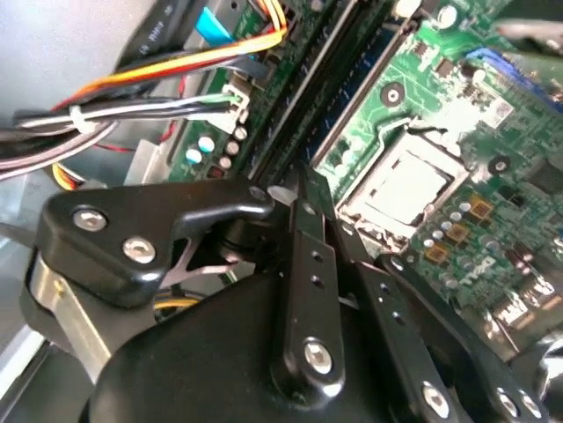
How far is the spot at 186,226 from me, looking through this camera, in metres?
It's roughly 0.093 m from the lens.
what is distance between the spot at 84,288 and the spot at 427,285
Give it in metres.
Around 0.104 m, point to point.
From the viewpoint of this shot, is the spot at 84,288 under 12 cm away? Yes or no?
yes
